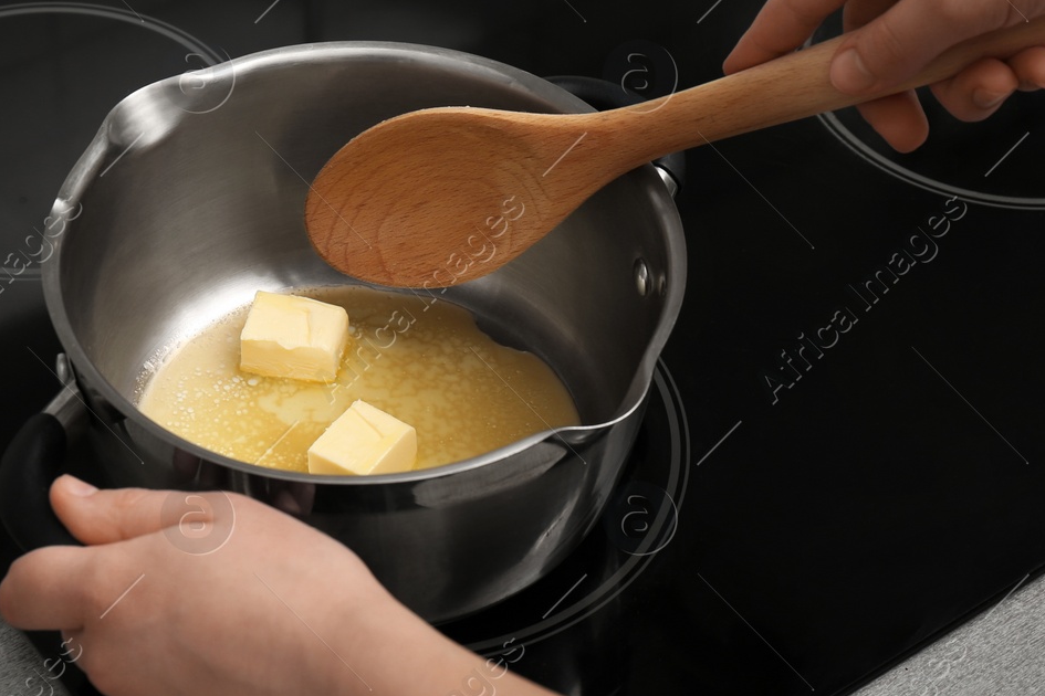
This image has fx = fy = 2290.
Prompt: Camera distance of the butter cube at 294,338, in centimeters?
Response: Maybe 68.5 cm.

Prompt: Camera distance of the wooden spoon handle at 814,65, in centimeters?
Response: Maybe 63.2 cm.

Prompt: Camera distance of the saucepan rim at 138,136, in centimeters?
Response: Maybe 66.7 cm.

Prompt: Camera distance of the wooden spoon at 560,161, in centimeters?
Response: Maybe 64.3 cm.

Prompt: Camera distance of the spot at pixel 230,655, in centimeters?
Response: Maybe 54.4 cm.

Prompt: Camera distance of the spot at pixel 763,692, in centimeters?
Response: Maybe 61.4 cm.

